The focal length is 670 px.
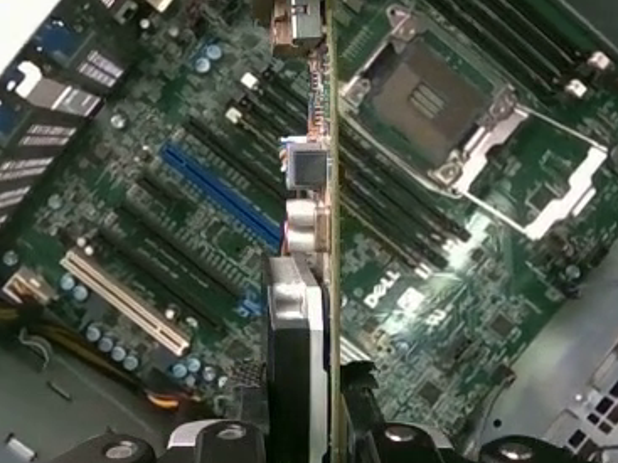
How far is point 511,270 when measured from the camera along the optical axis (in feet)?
1.34

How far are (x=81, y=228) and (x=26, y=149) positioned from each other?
90 millimetres

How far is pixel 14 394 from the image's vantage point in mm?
297

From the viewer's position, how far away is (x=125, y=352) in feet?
1.25

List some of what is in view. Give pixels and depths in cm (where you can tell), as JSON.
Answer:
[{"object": "gpu", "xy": [309, 263]}, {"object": "CPU socket", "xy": [435, 103], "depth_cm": 38.8}]

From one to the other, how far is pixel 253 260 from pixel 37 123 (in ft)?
0.50

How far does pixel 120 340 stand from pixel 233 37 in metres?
0.19

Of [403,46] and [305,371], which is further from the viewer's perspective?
[403,46]

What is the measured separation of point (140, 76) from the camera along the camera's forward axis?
36.8 cm

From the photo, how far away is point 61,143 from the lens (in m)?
0.35

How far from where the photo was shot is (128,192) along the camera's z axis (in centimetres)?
37.6

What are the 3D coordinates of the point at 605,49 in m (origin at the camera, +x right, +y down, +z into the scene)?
(0.174, -0.107, 0.394)

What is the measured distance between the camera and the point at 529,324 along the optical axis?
0.41m

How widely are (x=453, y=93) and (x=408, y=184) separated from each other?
0.06 metres

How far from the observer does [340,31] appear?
0.38 meters

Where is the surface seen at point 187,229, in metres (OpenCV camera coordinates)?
(-0.070, -0.001, 0.382)

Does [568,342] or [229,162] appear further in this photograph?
[568,342]
